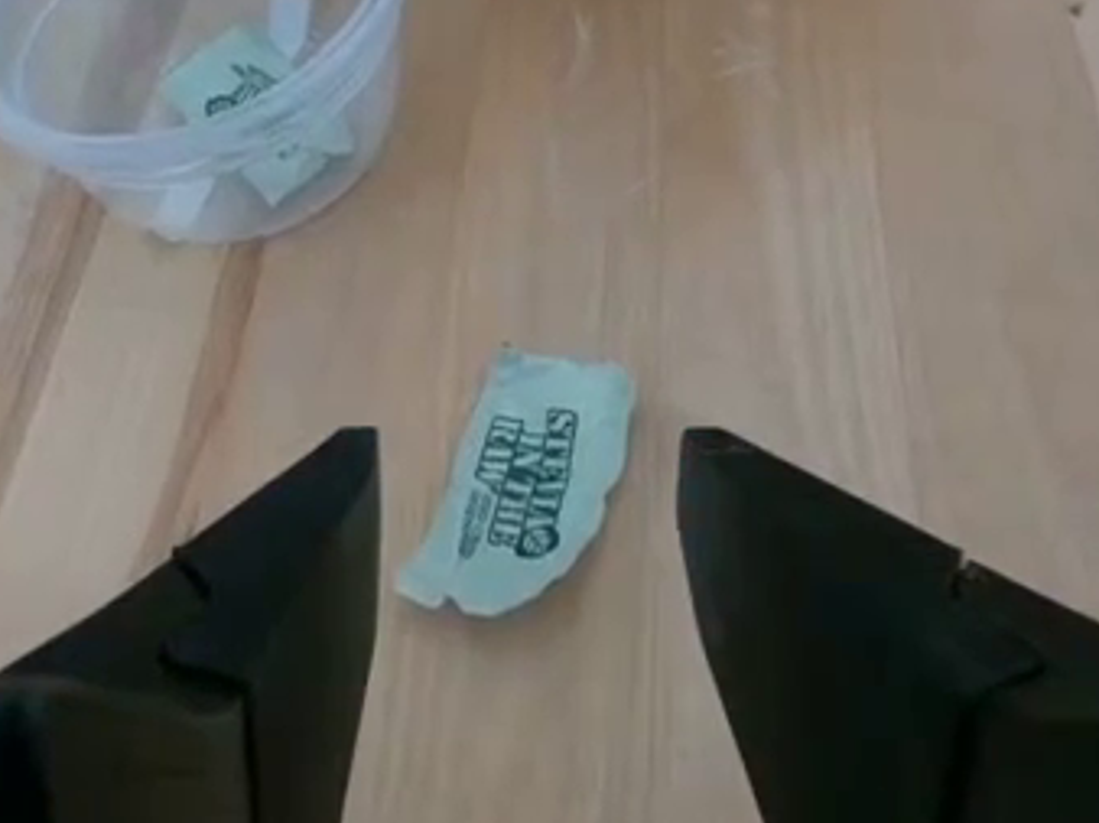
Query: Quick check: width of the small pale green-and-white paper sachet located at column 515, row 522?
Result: 31 millimetres
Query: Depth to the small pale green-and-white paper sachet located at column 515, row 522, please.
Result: 201 millimetres
